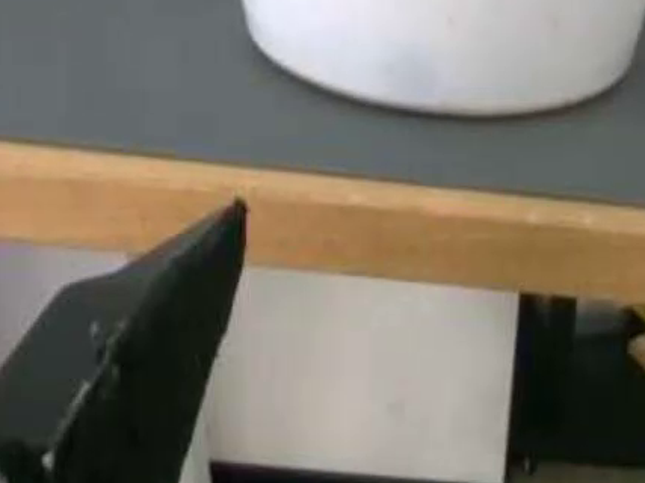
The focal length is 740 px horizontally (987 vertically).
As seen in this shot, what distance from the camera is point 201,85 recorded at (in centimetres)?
33.5

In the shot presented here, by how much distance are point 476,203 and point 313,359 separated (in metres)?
0.88

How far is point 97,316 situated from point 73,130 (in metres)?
0.21

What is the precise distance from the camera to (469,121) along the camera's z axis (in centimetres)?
30.4

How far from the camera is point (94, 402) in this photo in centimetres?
9.3

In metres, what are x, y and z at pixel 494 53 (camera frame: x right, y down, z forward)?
(0.068, -0.056, 0.284)

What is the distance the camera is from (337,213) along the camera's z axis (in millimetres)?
268

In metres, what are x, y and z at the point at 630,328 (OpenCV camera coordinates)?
(0.620, 0.131, 1.397)

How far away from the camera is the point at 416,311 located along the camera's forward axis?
1067 mm

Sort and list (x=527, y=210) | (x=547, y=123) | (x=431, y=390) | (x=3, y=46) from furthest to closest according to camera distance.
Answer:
(x=431, y=390), (x=3, y=46), (x=547, y=123), (x=527, y=210)

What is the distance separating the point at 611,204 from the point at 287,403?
948 millimetres

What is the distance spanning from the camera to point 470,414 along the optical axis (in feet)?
3.65

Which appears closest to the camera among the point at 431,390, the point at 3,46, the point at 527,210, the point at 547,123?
the point at 527,210

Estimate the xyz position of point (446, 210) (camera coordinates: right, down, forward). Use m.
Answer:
(0.045, -0.009, 0.260)

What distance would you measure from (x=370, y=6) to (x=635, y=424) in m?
1.11

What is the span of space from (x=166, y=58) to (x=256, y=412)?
876 mm

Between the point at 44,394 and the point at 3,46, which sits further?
the point at 3,46

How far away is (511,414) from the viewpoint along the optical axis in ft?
3.65

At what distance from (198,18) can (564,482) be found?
1.02 meters

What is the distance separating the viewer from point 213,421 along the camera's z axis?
1.21 metres

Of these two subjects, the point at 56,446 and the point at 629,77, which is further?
the point at 629,77

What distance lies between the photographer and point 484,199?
0.26 m
